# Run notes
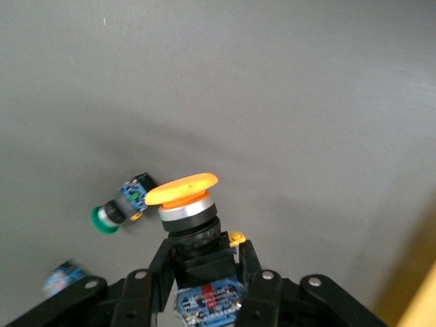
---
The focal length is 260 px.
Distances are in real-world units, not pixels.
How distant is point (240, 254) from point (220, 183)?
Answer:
6 in
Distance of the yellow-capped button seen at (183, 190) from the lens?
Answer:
5 in
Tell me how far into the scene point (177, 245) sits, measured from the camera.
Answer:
5 in
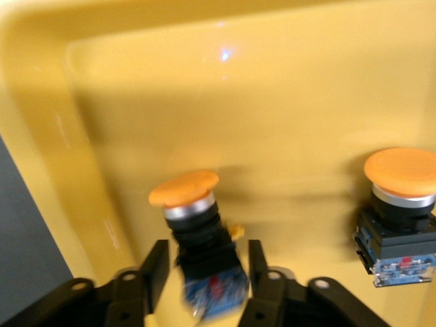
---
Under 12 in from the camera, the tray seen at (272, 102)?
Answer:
yes
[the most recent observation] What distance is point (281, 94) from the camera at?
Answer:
6 in
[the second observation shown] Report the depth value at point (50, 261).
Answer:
8 in
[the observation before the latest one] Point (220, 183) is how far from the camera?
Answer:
12 in
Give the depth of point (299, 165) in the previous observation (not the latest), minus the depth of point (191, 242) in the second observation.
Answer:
5 in
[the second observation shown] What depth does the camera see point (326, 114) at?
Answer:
6 in
